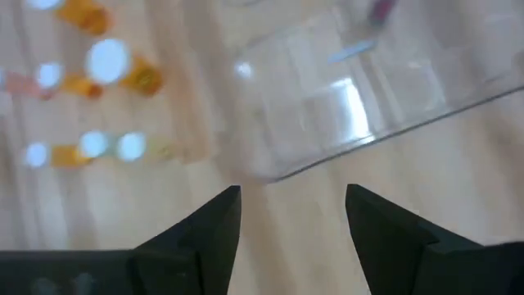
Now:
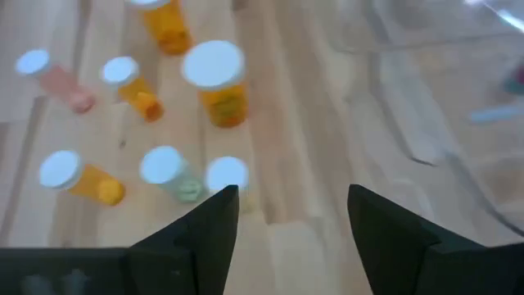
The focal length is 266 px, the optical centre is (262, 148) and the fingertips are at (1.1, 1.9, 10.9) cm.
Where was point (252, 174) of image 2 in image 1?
[172, 130]
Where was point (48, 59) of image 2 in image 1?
[4, 73]
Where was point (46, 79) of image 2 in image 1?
[8, 86]
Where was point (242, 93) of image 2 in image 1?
[150, 69]
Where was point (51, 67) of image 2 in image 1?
[7, 78]
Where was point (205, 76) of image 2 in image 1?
[106, 74]
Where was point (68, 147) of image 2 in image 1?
[46, 128]
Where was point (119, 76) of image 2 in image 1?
[50, 81]
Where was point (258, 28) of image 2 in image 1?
out of view
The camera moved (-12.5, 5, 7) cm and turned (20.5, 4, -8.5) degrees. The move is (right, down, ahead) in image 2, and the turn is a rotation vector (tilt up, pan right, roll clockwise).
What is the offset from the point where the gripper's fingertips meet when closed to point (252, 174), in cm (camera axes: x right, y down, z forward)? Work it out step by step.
Match in image 1: (172, 130)
Lens distortion: small
Without the rotation = (172, 130) rotated by (-20.5, -4, 8.5) degrees = (144, 212)
Disparity in x = 144 - 252 = -108 px
Pixels from centre = 144 - 262 = -118 px
Depth = (focal length * move right - pixels from centre * move ahead) / disparity = (266 * (-12.5) - (-118) * 7) / (-108) = (-3325 - (-826)) / (-108) = -2499 / (-108) = 23.1 cm
Right of the camera = (x - centre x) * depth / focal length = (252 - 262) * 23.1 / 266 = -0.9 cm
Down from the camera = (y - centre y) * depth / focal length = (174 - 148) * 23.1 / 266 = 2.3 cm
From the fingertips = (right, down, depth) - fingertips = (-0.9, 2.3, 23.1) - (1.1, 1.9, 10.9) = (-2.0, 0.4, 12.2) cm
Between the fingers? no
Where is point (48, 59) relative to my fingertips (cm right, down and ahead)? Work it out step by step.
Match in image 1: (4, 73)
Lens distortion: small
Without the rotation = (4, 73) rotated by (-20.5, -4, 8.5) degrees = (-9, 129)
Disparity in y = 129 - 59 = 70 px
Pixels from centre = 129 - 148 = -19 px
Depth = (focal length * move down - pixels from centre * move ahead) / disparity = (266 * 5 - (-19) * 7) / 70 = (1330 - (-133)) / 70 = 1463 / 70 = 20.9 cm
Right of the camera: about -17.1 cm
Down from the camera: about -7.1 cm
From the fingertips = (right, down, depth) - fingertips = (-17.1, -7.1, 20.9) - (1.1, 1.9, 10.9) = (-18.2, -9.0, 10.0) cm
Between the fingers? no
